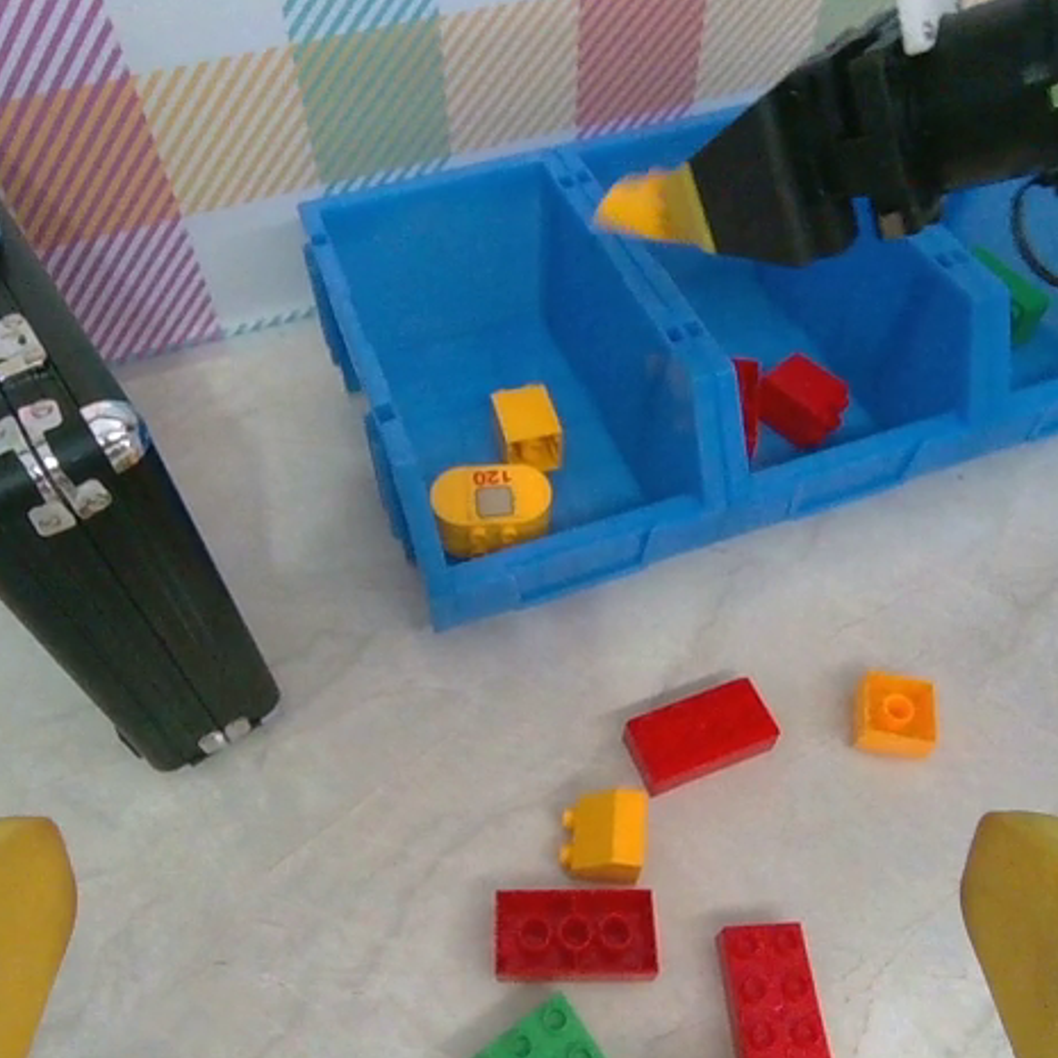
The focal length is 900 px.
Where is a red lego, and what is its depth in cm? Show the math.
Pixel: (715, 729)
Edges: (634, 760), (766, 709)
Size in the image = sqrt((766 - 634)^2 + (760 - 709)^2) = 142 px
Physical size ≈ 6.6 cm
Distance = focal length * physical size / size in the image = 900 * 6.6 / 142 = 41.8 cm
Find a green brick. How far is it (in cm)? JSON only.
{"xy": [549, 1038], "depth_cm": 33.4}
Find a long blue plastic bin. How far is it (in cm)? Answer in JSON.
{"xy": [467, 285], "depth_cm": 55.6}
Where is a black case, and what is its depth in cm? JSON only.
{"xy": [37, 474], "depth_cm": 25.3}
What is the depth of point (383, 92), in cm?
53.2
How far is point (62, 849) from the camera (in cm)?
9.1
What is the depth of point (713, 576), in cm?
47.5
